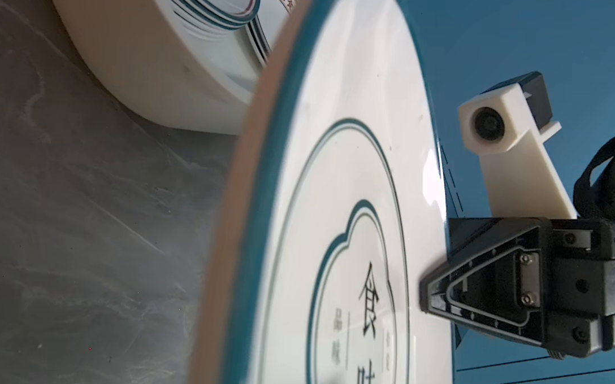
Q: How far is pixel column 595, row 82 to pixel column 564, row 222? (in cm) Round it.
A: approx. 55 cm
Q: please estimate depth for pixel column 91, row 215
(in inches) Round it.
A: approx. 9 in
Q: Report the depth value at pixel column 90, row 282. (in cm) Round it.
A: approx. 21 cm
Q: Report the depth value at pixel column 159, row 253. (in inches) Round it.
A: approx. 10 in
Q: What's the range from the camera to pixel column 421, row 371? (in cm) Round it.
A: approx. 18 cm
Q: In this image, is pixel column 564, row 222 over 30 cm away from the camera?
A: no
